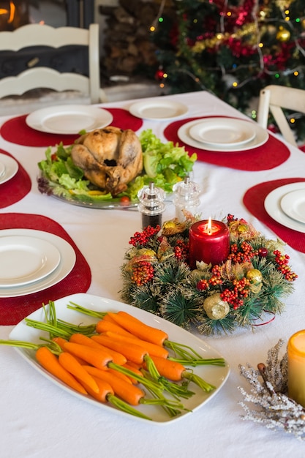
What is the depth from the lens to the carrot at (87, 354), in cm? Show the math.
Opposite edges: (62, 345), (107, 367)
True size across the line of sight ≈ 6.9 cm
Size in pixels = √((107 - 62)² + (367 - 345)²) = 50 px
Focal length ≈ 570 px
Depth = focal length × true size / size in pixels = 570 × 6.9 / 50 = 78.7 cm
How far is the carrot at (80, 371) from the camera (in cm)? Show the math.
Opposite edges: (59, 354), (99, 392)
True size across the line of sight ≈ 7.4 cm
Size in pixels = √((99 - 59)² + (392 - 354)²) = 55 px
Depth = focal length × true size / size in pixels = 570 × 7.4 / 55 = 76.7 cm
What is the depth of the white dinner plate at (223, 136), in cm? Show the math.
Opposite edges: (177, 134), (269, 134)
True size across the line of sight ≈ 25.6 cm
Size in pixels = 269 - 177 = 92 px
Depth = focal length × true size / size in pixels = 570 × 25.6 / 92 = 158.6 cm
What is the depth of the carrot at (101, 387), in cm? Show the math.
Opposite edges: (80, 382), (106, 401)
True size across the line of sight ≈ 4.1 cm
Size in pixels = √((106 - 80)² + (401 - 382)²) = 32 px
Depth = focal length × true size / size in pixels = 570 × 4.1 / 32 = 73.0 cm
